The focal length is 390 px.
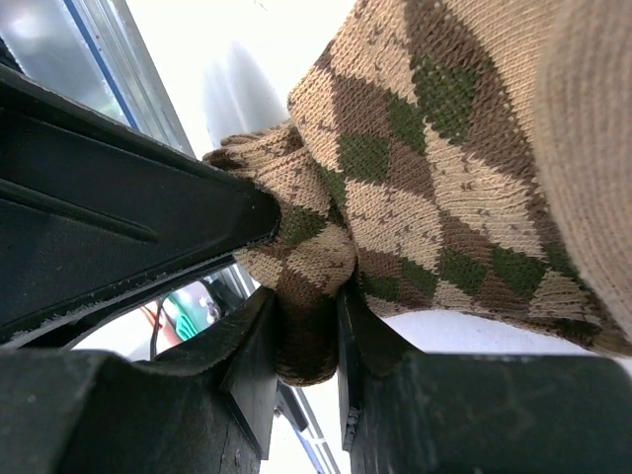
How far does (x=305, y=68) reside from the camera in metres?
0.113

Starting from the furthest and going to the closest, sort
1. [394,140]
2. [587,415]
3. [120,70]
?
[120,70] → [394,140] → [587,415]

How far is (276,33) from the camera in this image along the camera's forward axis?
0.375 feet

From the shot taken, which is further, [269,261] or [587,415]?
[269,261]

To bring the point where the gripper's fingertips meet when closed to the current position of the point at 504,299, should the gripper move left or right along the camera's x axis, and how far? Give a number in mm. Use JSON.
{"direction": "right", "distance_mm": 45}

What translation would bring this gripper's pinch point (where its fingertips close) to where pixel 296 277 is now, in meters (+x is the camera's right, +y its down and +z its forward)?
(-0.003, -0.006, -0.034)

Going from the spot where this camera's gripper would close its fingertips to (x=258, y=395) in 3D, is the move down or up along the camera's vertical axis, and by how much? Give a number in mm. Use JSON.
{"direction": "down", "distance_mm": 19}

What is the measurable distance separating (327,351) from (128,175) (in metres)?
0.081

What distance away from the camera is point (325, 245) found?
0.112 m

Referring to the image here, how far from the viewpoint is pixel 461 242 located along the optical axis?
8.5cm

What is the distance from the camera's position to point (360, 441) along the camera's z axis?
6.4cm

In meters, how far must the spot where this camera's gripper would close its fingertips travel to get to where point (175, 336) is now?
0.668

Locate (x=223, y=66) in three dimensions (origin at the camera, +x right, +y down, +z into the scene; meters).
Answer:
(-0.038, -0.064, 0.147)

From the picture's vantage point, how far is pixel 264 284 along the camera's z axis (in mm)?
123

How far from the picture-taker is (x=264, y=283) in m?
0.122

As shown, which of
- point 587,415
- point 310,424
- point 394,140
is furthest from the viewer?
point 310,424

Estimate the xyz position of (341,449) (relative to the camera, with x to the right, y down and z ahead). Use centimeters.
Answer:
(1.7, 21.4, 38.3)

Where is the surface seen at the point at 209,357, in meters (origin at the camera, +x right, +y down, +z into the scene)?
(-0.021, 0.023, 0.072)

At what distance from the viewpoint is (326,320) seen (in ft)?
0.410

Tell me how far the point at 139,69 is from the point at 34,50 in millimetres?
313

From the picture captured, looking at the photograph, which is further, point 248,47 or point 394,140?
point 248,47

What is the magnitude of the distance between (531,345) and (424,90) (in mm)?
76

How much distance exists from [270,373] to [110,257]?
5.0 cm

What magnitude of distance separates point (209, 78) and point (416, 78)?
117mm

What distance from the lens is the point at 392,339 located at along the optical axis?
8.5cm

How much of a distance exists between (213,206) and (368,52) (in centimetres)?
5.7

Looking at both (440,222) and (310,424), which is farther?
(310,424)
